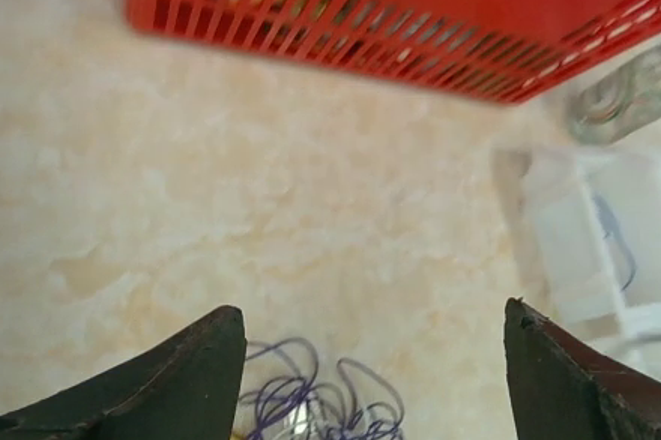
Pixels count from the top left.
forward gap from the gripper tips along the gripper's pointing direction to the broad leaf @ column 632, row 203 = no broad leaf in this image
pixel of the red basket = column 511, row 14
